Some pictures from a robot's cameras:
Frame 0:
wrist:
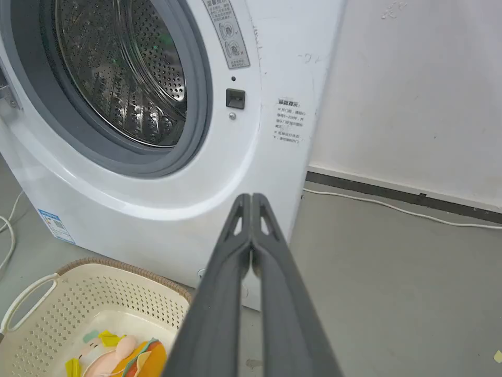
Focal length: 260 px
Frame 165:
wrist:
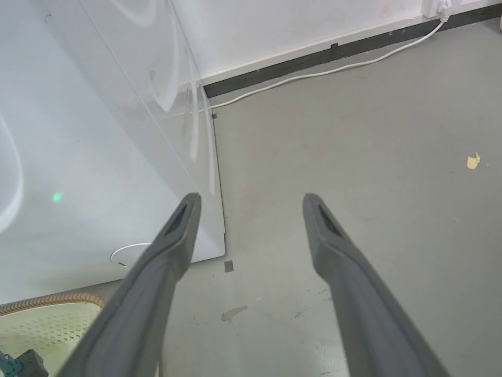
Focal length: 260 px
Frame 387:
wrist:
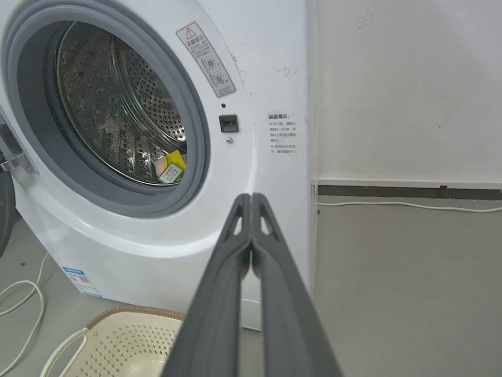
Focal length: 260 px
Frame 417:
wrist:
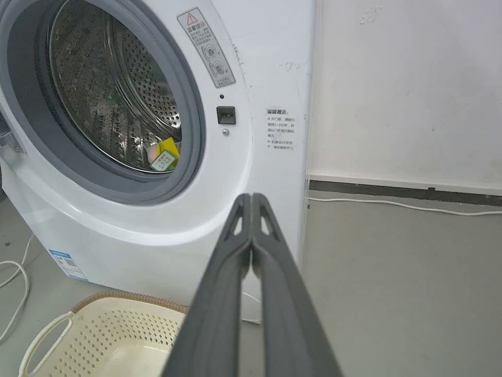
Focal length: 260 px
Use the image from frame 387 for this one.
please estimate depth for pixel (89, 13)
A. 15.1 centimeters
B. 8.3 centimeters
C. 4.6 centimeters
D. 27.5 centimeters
D
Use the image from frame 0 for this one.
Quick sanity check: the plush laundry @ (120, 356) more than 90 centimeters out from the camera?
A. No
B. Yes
A
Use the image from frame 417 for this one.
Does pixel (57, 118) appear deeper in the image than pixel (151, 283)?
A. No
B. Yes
A
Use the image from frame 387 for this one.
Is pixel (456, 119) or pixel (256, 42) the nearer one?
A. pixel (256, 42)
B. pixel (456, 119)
A
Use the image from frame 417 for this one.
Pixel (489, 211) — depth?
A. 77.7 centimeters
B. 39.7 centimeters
A
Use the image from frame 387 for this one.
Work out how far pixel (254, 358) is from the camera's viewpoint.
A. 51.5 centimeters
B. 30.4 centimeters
A
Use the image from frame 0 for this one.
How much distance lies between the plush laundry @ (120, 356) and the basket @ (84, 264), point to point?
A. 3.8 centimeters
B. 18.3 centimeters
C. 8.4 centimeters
B
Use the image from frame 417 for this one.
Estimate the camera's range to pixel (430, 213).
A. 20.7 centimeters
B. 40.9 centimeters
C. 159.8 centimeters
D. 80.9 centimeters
D
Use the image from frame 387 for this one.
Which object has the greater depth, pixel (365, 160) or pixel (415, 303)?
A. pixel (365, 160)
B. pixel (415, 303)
A
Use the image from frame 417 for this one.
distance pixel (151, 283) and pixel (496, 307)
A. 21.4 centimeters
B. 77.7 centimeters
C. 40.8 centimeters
B
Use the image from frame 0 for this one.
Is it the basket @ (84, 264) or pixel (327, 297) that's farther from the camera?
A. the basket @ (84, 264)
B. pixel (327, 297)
B
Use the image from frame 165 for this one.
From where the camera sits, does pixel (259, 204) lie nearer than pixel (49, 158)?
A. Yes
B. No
B
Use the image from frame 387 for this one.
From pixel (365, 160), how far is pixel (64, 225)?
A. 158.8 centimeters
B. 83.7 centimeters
B
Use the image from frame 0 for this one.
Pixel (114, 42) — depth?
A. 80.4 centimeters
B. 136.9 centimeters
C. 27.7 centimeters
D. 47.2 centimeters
D
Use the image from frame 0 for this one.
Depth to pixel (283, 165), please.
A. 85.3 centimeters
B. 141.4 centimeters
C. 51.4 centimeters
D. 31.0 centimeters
D
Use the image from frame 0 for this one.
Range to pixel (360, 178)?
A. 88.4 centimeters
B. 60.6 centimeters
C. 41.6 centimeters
A
